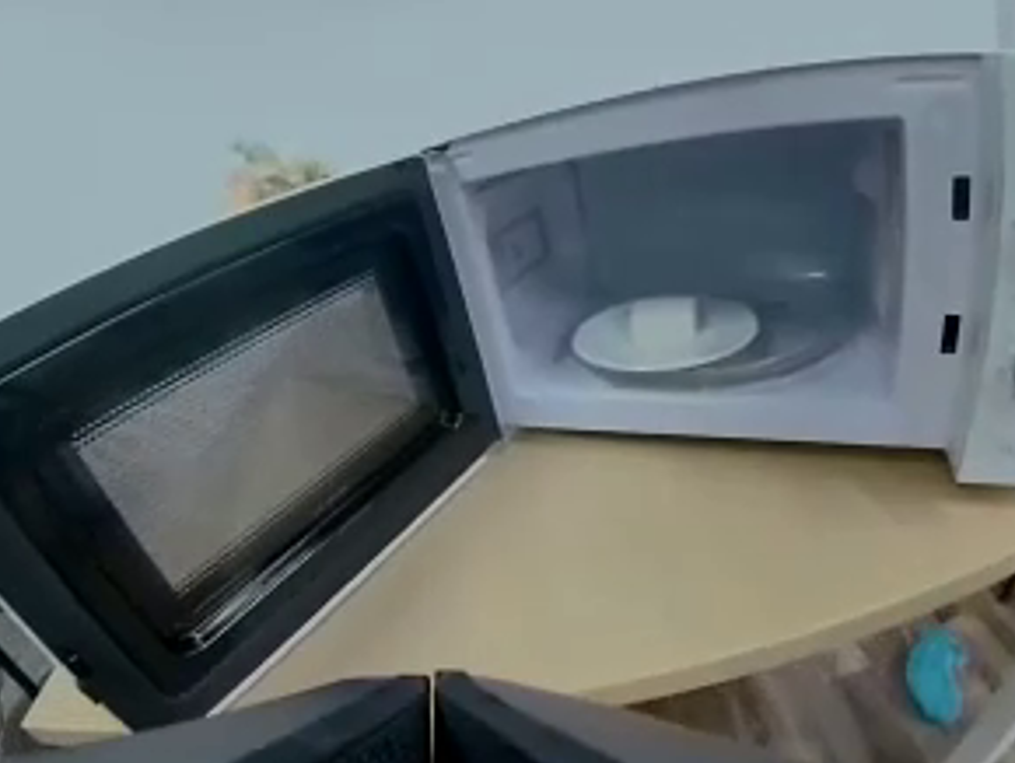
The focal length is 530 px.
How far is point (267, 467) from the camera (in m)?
0.303
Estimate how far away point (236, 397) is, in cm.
28.2
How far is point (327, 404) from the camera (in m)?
0.332
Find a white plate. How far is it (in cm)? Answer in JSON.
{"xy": [652, 334], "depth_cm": 41.4}
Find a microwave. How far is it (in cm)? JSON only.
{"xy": [176, 453], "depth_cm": 25.9}
